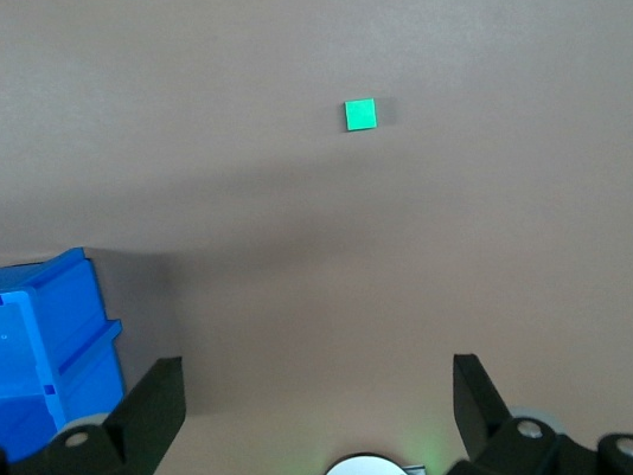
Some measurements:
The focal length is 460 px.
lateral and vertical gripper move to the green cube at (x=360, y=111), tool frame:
0.03 meters to the right / 0.12 meters up
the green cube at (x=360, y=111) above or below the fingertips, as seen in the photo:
above
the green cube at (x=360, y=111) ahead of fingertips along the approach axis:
0.42 meters
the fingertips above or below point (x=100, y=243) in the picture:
below
